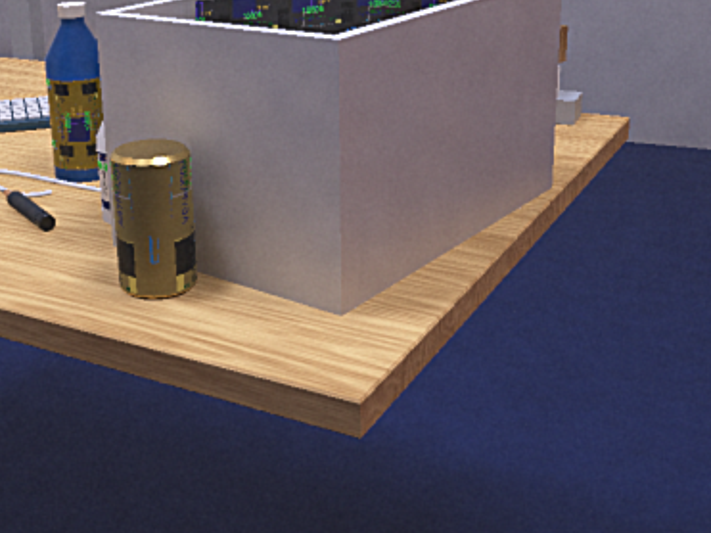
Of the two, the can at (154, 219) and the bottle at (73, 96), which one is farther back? bottle
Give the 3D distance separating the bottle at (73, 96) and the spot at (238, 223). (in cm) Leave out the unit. 34.9
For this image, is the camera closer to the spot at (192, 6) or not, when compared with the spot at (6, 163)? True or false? true
